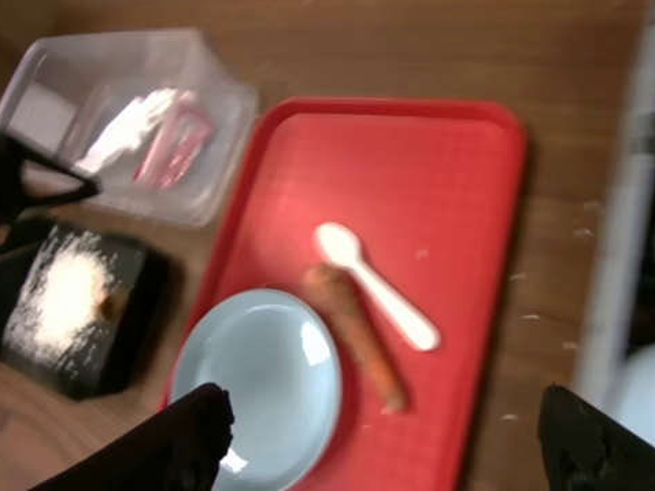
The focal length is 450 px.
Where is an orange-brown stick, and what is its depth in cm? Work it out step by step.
Location: (329, 291)
Edge pixels: (318, 265), (388, 411)
Apparent size = sqrt((388 - 318)^2 + (411 - 265)^2) = 162 px
Real size: about 13.9 cm
Depth = focal length * real size / apparent size = 450 * 13.9 / 162 = 38.6 cm
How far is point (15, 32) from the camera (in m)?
0.773
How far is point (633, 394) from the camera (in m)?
0.232
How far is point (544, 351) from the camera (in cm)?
34.7
